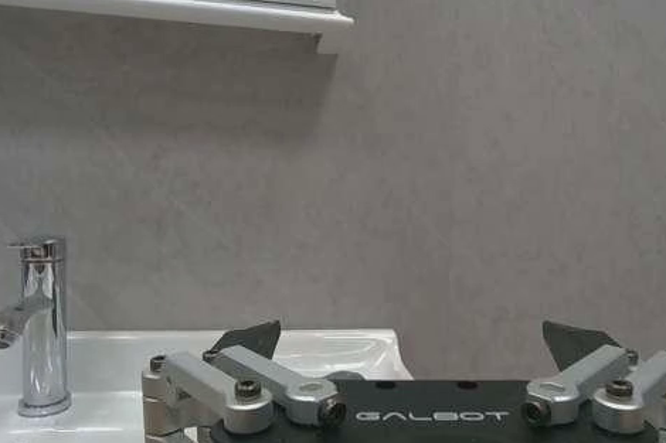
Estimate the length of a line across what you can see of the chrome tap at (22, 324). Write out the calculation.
Real size ≈ 19.0 cm
Edge pixels: (20, 241), (26, 415)
Size in the image = √((26 - 20)² + (415 - 241)²) = 174 px
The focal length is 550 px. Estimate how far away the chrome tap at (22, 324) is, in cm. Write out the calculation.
Depth = focal length · real size / size in the image = 550 · 19.0 / 174 = 60.1 cm
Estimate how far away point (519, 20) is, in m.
0.78
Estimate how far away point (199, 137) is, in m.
0.69
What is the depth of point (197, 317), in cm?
69.7
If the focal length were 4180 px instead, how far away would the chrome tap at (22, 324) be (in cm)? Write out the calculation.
Depth = focal length · real size / size in the image = 4180 · 19.0 / 174 = 456.4 cm
